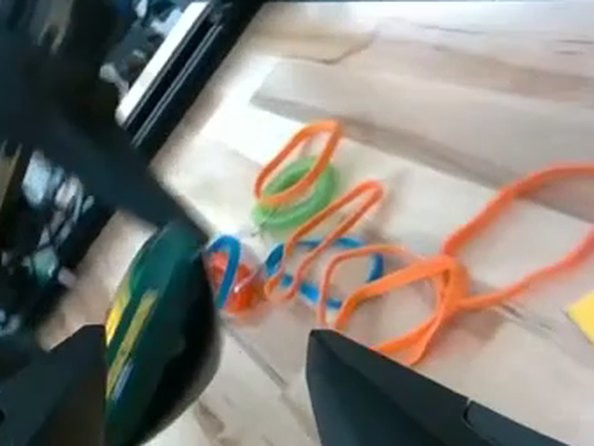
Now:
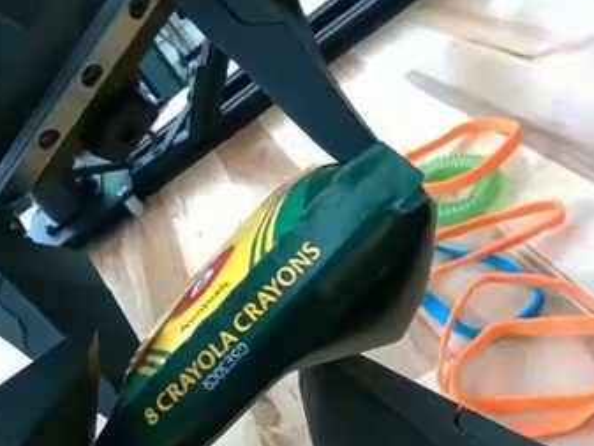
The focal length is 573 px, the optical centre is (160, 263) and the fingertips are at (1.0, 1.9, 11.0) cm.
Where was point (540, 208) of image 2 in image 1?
[363, 189]
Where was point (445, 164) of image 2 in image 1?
[293, 170]
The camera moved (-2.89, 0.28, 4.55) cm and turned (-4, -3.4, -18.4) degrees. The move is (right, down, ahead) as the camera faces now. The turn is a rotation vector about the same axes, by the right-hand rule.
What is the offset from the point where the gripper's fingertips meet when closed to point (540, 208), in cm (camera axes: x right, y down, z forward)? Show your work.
In image 1: (363, 189)
Lens distortion: small
Corrected for the turn = (363, 189) rotated by (4, 3.4, 18.4) degrees = (423, 222)
Shift in x = 423 - 540 = -117 px
Pixels from centre = 423 - 160 = 263 px
Depth = (focal length · move right - pixels from centre · move ahead) / shift = (573 · (-2.89) - 263 · 4.55) / (-117) = (-1655.97 - 1196.65) / (-117) = -2852.62 / (-117) = 24.4 cm
Right of the camera ≈ 16.4 cm
Down from the camera ≈ -2.3 cm
Offset = (right, down, depth) - fingertips = (16.4, -2.3, 24.4) - (1.0, 1.9, 11.0) = (15.4, -4.2, 13.4) cm
Would the fingertips close on that exact spot? no
